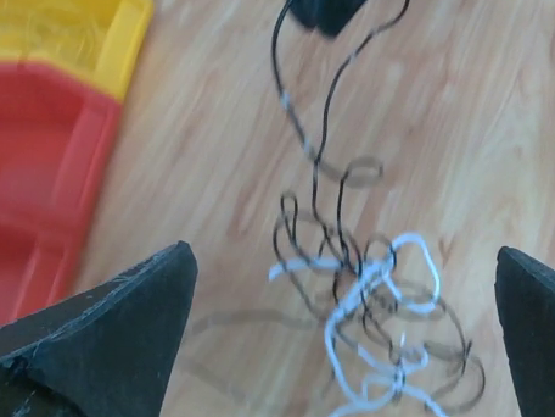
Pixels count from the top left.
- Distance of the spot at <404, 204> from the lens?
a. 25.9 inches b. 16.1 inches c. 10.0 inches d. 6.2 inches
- b
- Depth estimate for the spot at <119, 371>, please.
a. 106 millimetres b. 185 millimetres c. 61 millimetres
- a
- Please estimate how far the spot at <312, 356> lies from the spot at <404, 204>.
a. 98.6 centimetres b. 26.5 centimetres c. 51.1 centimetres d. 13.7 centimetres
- d
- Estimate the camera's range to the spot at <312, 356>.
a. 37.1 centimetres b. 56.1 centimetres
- a
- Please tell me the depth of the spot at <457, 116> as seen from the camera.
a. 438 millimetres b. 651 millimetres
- a
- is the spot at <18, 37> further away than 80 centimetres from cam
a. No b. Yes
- a
